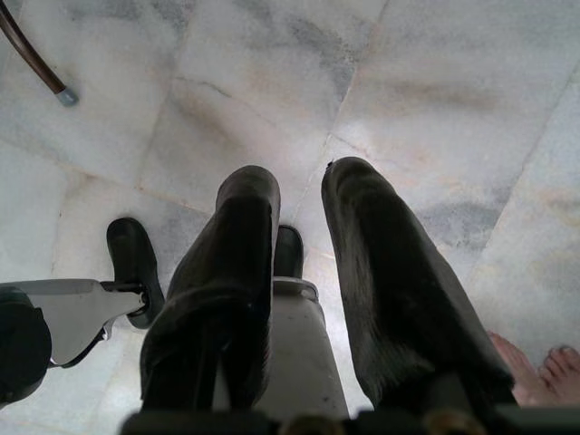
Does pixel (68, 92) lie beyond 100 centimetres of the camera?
No

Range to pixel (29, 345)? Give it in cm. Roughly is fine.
33 centimetres

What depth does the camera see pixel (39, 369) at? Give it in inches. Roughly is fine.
13 inches

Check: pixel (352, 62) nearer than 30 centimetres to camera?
No

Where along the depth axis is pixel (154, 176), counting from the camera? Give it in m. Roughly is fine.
0.63 metres

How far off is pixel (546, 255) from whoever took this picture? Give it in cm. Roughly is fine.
64 centimetres

